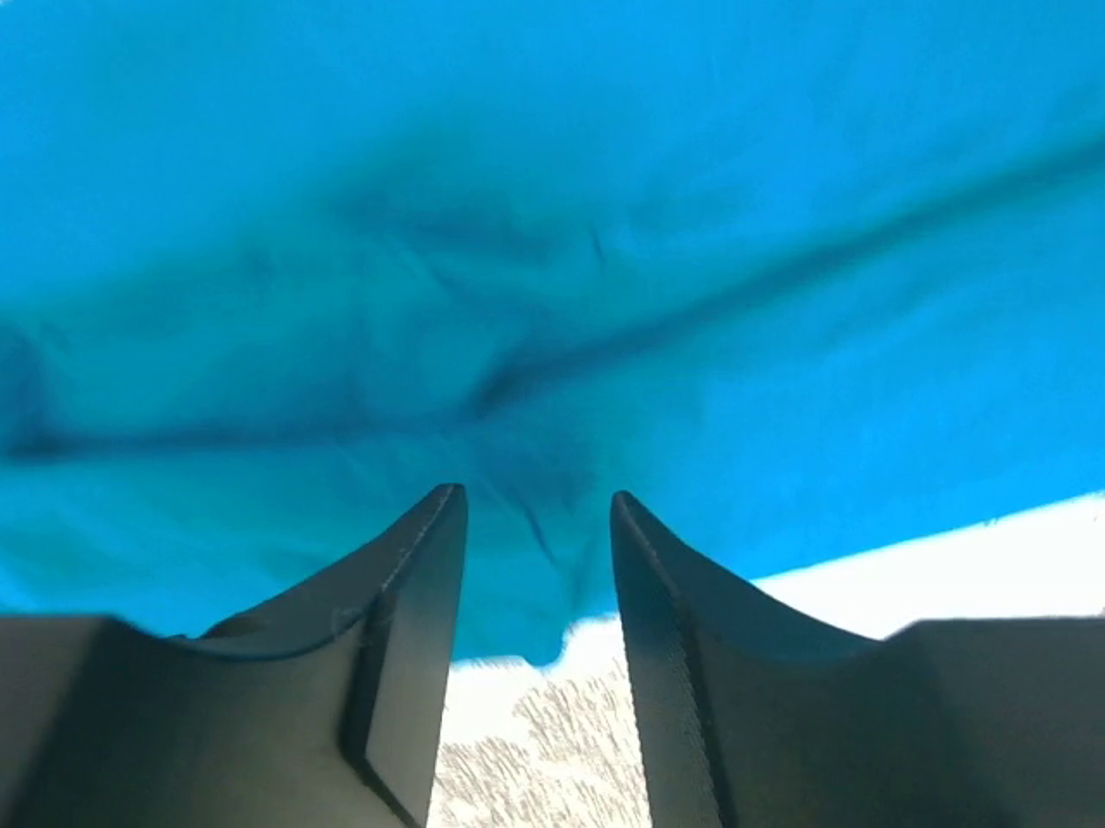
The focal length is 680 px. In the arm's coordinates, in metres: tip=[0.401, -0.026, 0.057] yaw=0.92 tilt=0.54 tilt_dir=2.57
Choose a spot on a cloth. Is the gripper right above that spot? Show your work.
Cloth: at (753, 266)
Spot straight below the gripper: (539, 450)
Offset right in the picture ≈ 0.052 m
Offset up in the picture ≈ 0.047 m
Picture right, in the arm's axes = (cos(yaw), sin(yaw)) = (cos(0.92), sin(0.92)) = (0.606, 0.796)
Picture up, in the arm's axes = (-sin(yaw), cos(yaw)) = (-0.796, 0.606)
Move = offset right · picture right + offset up · picture up = 0.052 · (0.606, 0.796) + 0.047 · (-0.796, 0.606) = (-0.006, 0.070) m
Goal = tip + move = (0.401, -0.026) + (-0.006, 0.070) = (0.395, 0.044) m
Length of the move = √((-0.006)² + 0.070²) = 0.070 m
Lined up (within 0.02 m)? 0.070 ≥ 0.02, so no
